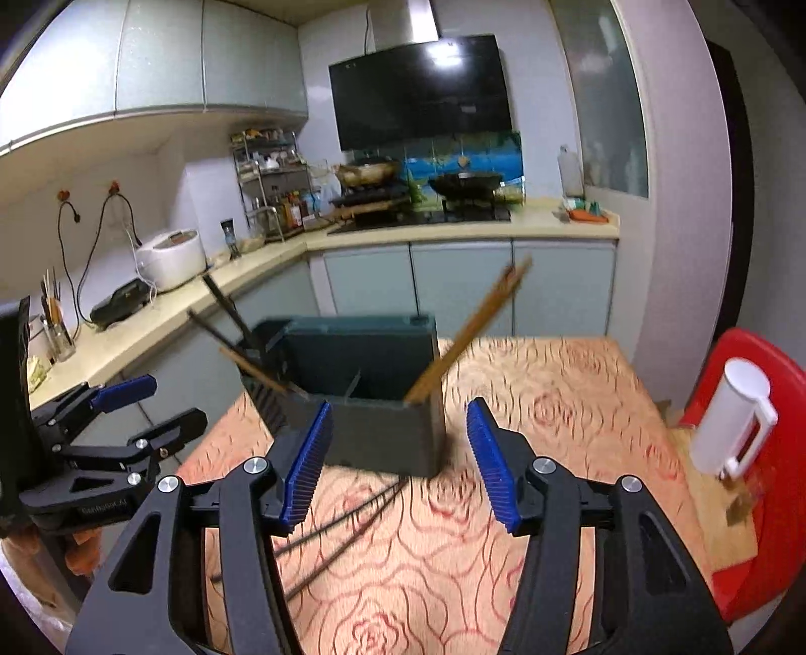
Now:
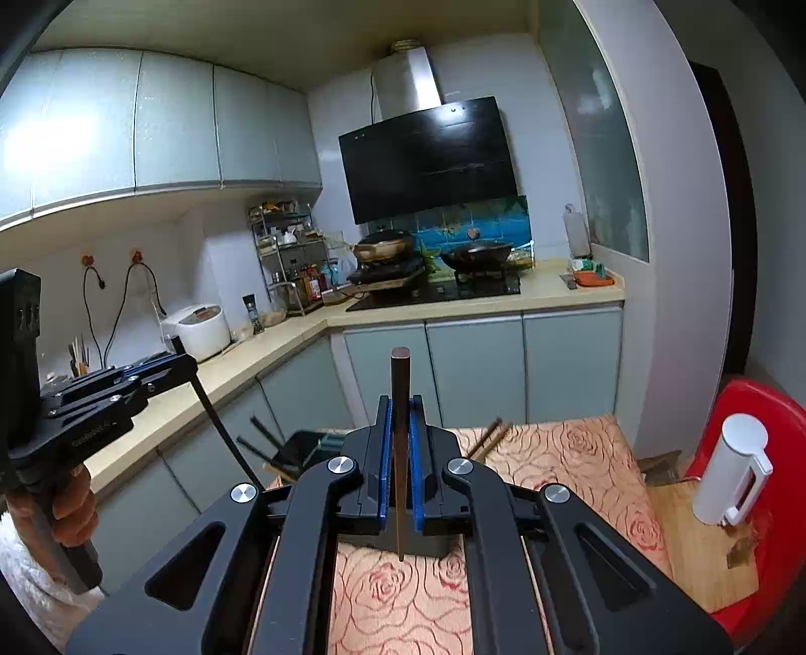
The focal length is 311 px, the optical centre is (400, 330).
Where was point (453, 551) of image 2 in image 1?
[445, 470]
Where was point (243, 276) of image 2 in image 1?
[222, 203]
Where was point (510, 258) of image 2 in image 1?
[500, 193]
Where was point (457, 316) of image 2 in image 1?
[443, 239]
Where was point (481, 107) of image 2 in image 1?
[480, 44]
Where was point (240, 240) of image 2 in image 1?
[221, 166]
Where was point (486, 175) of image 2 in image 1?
[480, 110]
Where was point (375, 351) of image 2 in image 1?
[355, 272]
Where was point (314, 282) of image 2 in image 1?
[295, 209]
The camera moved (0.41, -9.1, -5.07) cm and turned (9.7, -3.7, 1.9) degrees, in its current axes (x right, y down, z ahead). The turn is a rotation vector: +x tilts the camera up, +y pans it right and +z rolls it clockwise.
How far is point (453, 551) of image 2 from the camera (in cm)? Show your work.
Same point in image 1: (445, 470)
Lens distortion: too large to triangulate
Depth ≈ 33.4 cm
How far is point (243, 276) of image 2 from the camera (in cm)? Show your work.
Same point in image 1: (222, 203)
Lens distortion: too large to triangulate
Depth ≈ 135.4 cm
